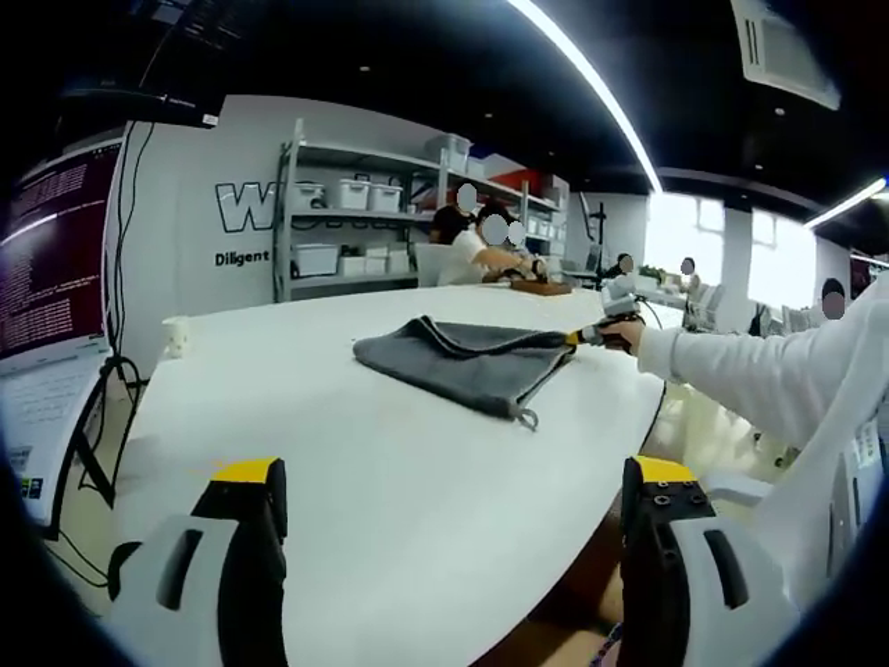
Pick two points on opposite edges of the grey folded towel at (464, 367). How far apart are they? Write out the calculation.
Physical size: about 35.4 cm
Edges: (355, 354), (548, 377)
Apparent size = sqrt((548 - 355)^2 + (377 - 354)^2) = 194 px
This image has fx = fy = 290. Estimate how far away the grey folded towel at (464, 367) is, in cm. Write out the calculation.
Depth = focal length * physical size / apparent size = 290 * 35.4 / 194 = 52.9 cm
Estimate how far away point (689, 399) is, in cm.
197.9
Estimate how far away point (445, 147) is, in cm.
275.1
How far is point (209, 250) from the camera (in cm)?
184.0
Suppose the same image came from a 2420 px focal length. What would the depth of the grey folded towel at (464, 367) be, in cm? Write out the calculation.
Depth = focal length * physical size / apparent size = 2420 * 35.4 / 194 = 441.6 cm
